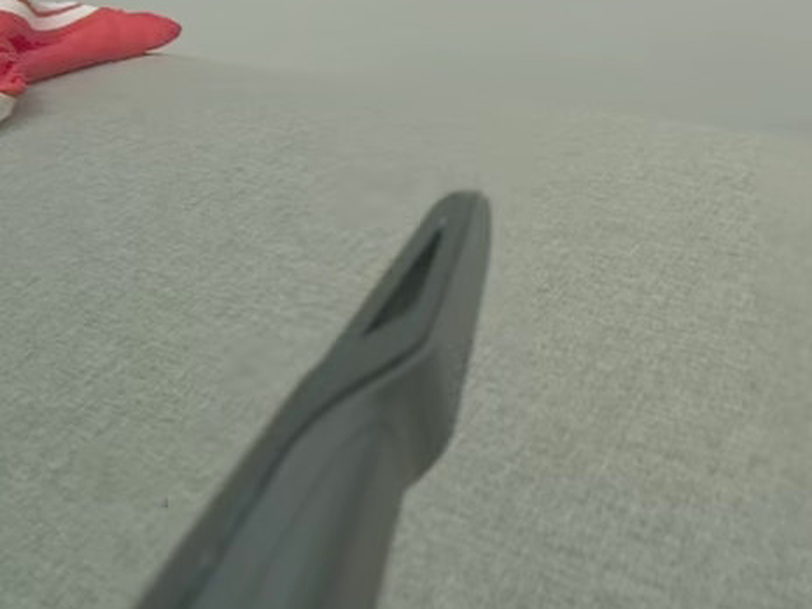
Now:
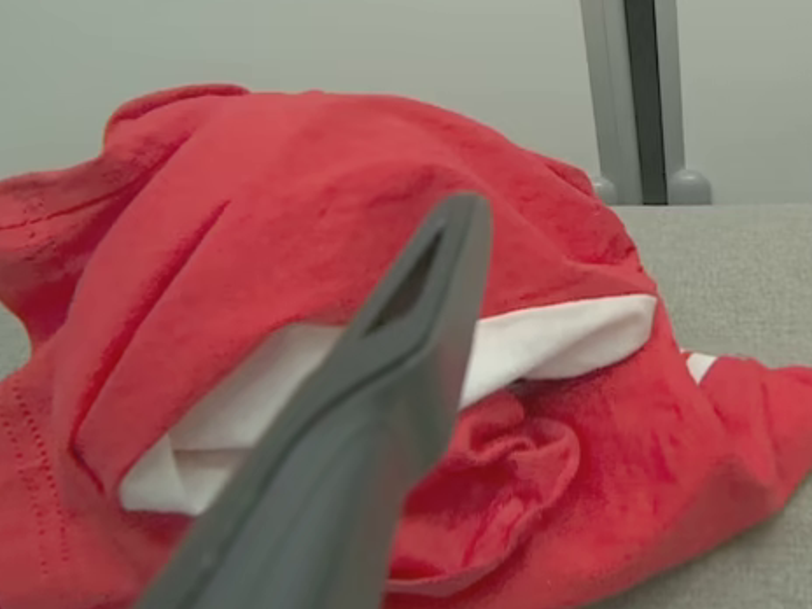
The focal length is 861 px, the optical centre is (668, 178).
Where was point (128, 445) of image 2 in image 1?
hidden
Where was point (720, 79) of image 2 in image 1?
out of view
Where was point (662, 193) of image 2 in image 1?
out of view
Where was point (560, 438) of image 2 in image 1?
out of view
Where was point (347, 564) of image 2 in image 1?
on the gripper
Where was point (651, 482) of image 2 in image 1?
out of view
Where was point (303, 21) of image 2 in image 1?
out of view
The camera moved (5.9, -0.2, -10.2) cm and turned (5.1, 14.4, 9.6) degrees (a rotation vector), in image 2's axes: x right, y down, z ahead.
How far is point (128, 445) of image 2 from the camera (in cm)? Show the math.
Same point in image 1: hidden, so can't triangulate
Depth ≈ 16.8 cm
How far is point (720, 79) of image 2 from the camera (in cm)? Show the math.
Same point in image 1: out of view, so can't triangulate
Depth ≈ 71.9 cm
